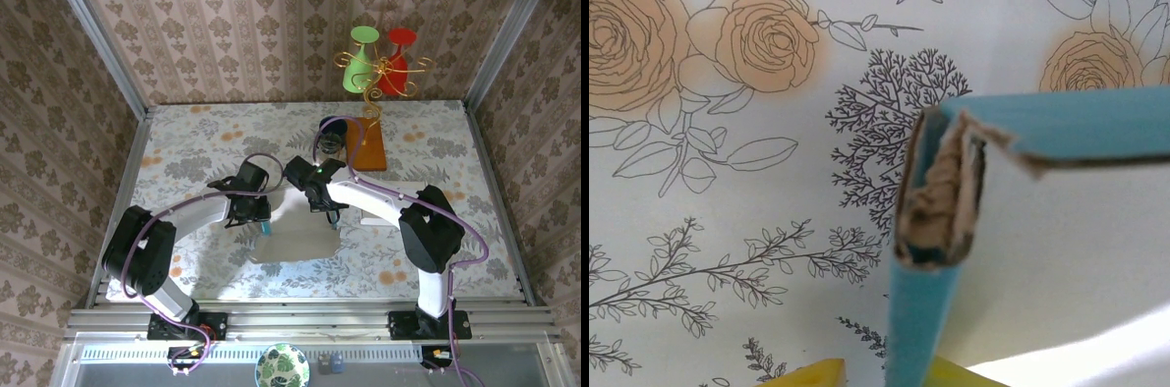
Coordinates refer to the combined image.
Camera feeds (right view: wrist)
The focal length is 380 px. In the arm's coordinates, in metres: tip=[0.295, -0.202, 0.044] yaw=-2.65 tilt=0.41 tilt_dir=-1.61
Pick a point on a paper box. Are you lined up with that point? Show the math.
Paper box: pixel (918, 325)
Going straight down, the gripper lands at: (854, 334)
Offset right in the image ≈ 0.021 m
Offset up in the image ≈ 0.003 m
Image right, in the arm's axes = (cos(yaw), sin(yaw)) = (cos(-2.65), sin(-2.65)) = (-0.882, -0.472)
Image up, in the arm's axes = (-sin(yaw), cos(yaw)) = (0.472, -0.882)
Move = offset right × image right + offset up × image up = 0.021 × (-0.882, -0.472) + 0.003 × (0.472, -0.882) = (-0.017, -0.013) m
Target = tip + move = (0.295, -0.202) + (-0.017, -0.013) = (0.278, -0.215) m
Length of the move = √((-0.017)² + (-0.013)²) = 0.021 m
Lined up (within 0.02 m)? 0.021 ≥ 0.02, so no
